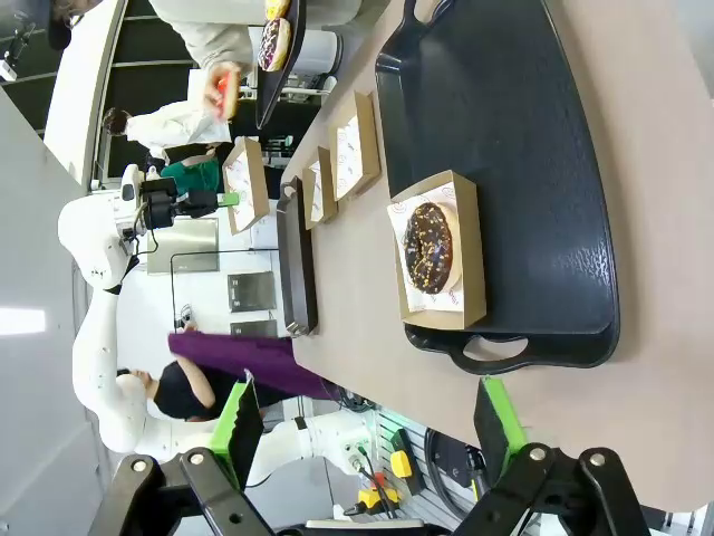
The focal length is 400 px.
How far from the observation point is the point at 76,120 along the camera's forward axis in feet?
11.898

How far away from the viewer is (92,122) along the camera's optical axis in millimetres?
3778

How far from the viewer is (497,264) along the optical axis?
351 millimetres

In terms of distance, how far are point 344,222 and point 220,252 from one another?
13.229 ft

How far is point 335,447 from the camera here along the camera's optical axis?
101.1 centimetres

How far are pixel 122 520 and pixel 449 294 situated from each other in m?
0.346

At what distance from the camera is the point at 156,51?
4.214m

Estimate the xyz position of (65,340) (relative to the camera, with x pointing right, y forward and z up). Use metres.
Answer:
(-2.850, 3.196, -0.598)

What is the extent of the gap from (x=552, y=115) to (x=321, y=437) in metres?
0.948

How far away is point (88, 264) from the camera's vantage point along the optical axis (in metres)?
0.620

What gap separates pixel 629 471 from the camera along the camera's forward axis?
0.219 meters

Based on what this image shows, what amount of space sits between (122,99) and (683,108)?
17.797 ft

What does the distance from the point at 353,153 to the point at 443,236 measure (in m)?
0.285

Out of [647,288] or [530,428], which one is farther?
[530,428]

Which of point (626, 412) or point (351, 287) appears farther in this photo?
point (351, 287)

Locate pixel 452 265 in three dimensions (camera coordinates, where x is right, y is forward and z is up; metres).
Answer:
(0.088, 0.369, 0.012)

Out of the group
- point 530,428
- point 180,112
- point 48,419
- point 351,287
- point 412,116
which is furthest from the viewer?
point 48,419

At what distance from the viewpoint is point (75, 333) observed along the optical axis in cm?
347.9

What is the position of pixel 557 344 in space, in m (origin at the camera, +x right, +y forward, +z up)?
(0.150, 0.278, -0.050)

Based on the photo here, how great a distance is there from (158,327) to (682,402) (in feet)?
15.324

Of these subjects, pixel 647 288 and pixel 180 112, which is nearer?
pixel 647 288

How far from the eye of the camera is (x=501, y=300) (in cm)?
34.8

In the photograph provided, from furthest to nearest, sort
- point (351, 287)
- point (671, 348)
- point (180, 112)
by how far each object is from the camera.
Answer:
point (180, 112) > point (351, 287) > point (671, 348)
